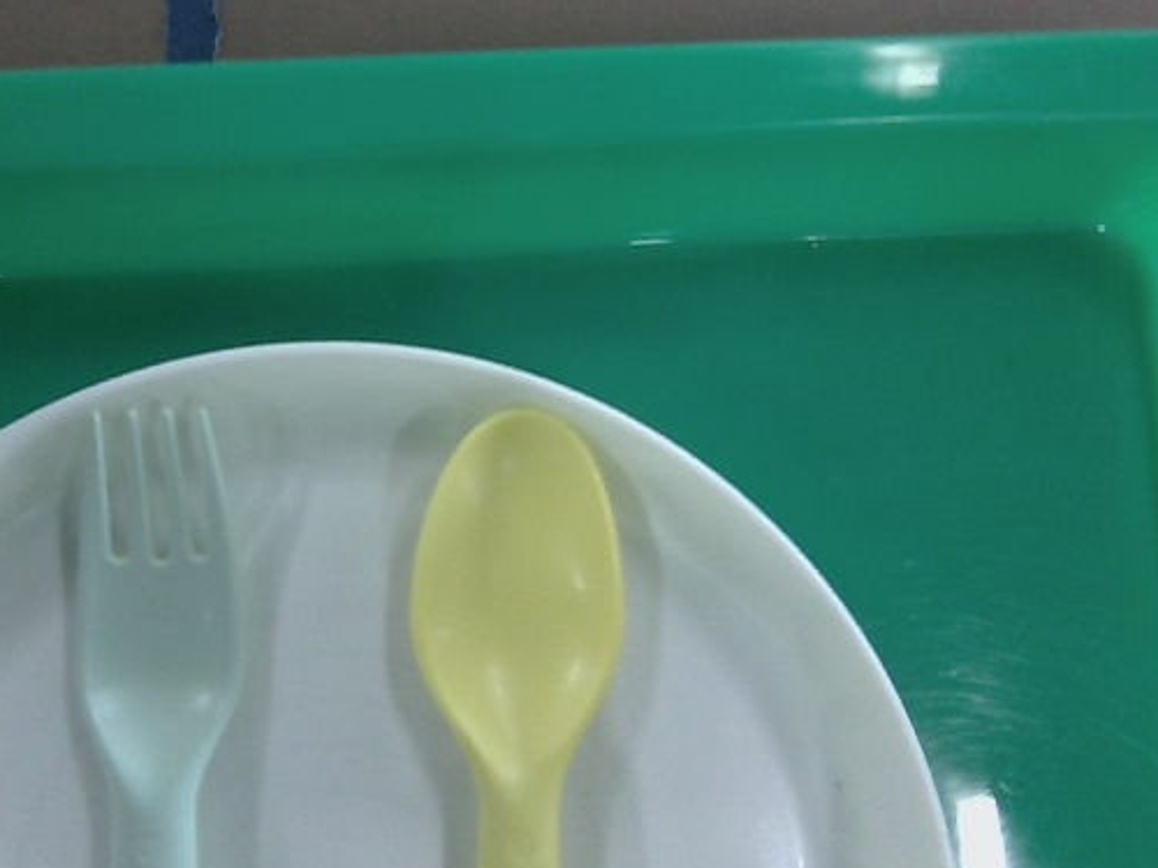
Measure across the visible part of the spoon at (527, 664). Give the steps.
Real size ~ 3.1 cm
Endpoints: (418, 664), (619, 664)
Size in pixels = 619 - 418 = 201 px
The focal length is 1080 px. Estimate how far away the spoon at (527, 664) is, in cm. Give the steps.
Distance = focal length * real size / size in pixels = 1080 * 3.1 / 201 = 16.7 cm
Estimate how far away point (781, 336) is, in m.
0.186
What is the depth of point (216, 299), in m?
0.181
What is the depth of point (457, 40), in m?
0.189
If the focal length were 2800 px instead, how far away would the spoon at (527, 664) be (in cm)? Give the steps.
Distance = focal length * real size / size in pixels = 2800 * 3.1 / 201 = 43.2 cm
